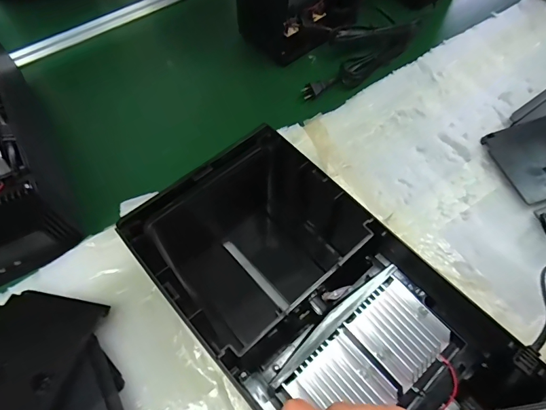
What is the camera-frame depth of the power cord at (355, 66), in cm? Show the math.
Edge pixels: (302, 24), (418, 24)
Real span across the view ~ 20.3 cm
Apparent span = 418 - 302 = 116 px
Focal length ~ 380 px
Depth = focal length * real span / apparent span = 380 * 20.3 / 116 = 66.5 cm
